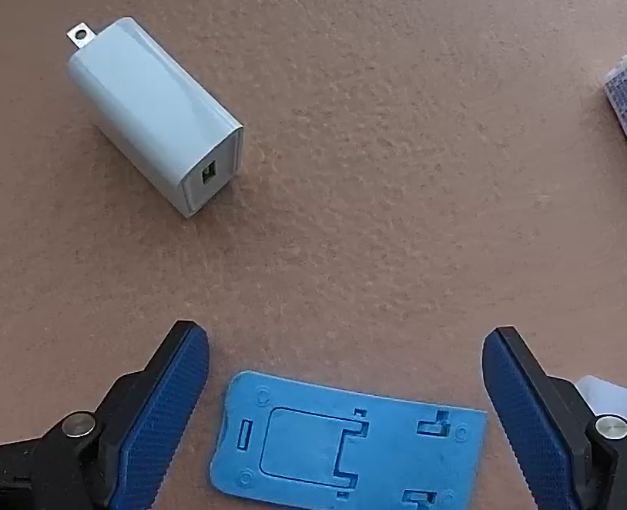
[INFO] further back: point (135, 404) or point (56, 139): point (56, 139)
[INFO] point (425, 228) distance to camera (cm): 14
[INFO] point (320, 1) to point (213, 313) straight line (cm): 11
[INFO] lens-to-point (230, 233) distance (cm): 13
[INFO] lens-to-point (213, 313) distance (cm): 13
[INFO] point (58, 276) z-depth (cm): 12
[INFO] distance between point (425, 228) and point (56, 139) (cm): 12
